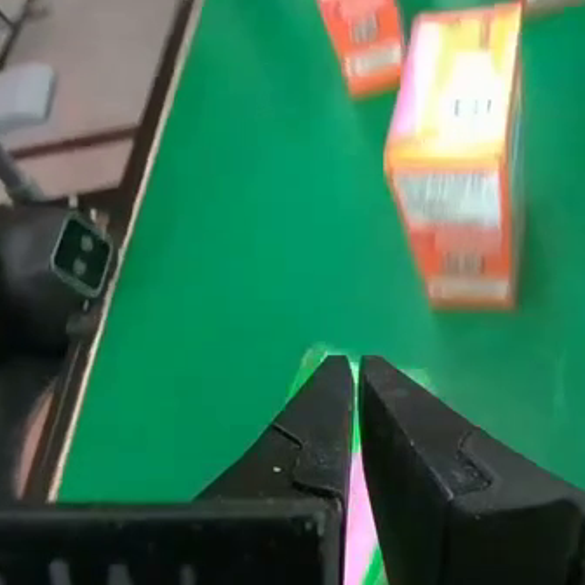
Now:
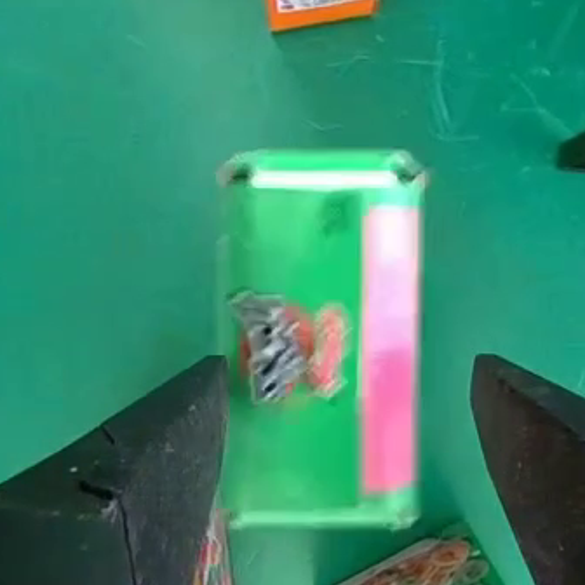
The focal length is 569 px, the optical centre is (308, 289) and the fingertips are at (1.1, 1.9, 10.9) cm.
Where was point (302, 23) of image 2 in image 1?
[454, 307]
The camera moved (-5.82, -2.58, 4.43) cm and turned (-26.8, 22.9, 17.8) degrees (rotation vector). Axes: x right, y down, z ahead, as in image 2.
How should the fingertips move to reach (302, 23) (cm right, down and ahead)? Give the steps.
In image 1: (454, 307)
Lens distortion: small
Without the rotation = (454, 307) rotated by (26.8, -22.9, -17.8) degrees = (178, 13)
Disparity in x = 178 - 302 = -124 px
Pixels from centre = 178 - 308 = -130 px
Depth = (focal length * move right - pixels from centre * move ahead) / disparity = (569 * (-5.82) - (-130) * 4.43) / (-124) = (-3311.58 - (-575.9)) / (-124) = -2735.68 / (-124) = 22.1 cm
Right of the camera = (x - centre x) * depth / focal length = (302 - 308) * 22.1 / 569 = -0.2 cm
Down from the camera = (y - centre y) * depth / focal length = (23 - 289) * 22.1 / 569 = -10.3 cm
Offset = (right, down, depth) - fingertips = (-0.2, -10.3, 22.1) - (1.1, 1.9, 10.9) = (-1.3, -12.2, 11.2) cm
Between the fingers? no
